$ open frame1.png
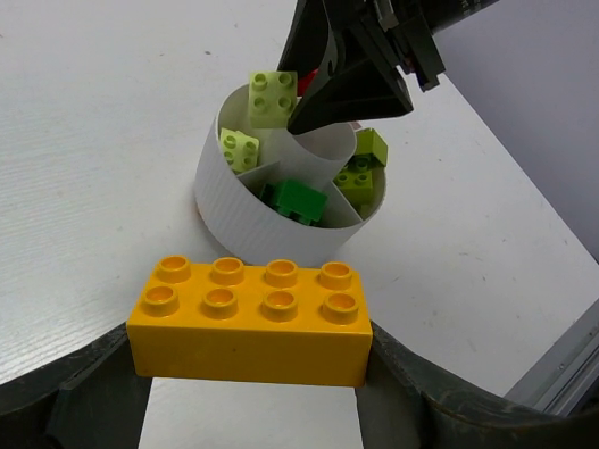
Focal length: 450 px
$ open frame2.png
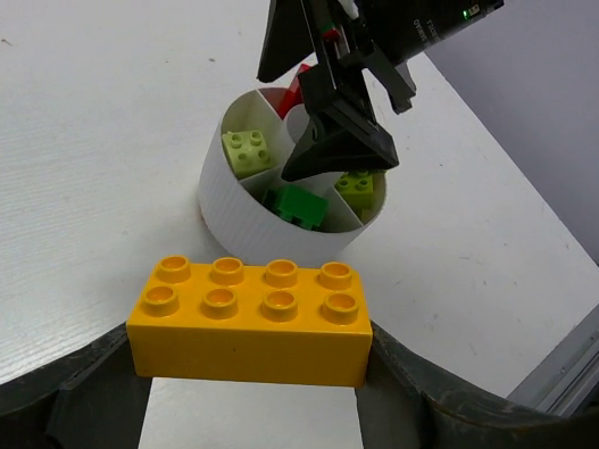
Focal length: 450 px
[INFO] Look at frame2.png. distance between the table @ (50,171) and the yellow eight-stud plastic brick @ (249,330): 12.9 in
